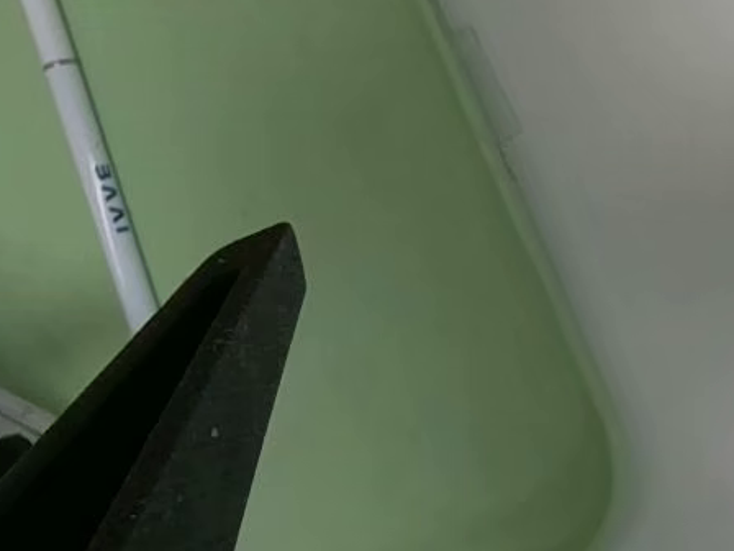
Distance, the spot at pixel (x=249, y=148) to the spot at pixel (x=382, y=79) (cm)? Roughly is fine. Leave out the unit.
5

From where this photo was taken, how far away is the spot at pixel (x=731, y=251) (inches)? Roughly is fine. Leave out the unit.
10

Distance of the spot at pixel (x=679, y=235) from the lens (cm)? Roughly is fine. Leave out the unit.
25

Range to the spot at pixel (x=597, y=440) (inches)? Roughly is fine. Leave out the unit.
11

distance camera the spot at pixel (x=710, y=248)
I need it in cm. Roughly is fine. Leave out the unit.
25

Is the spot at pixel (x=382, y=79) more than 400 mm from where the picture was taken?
no

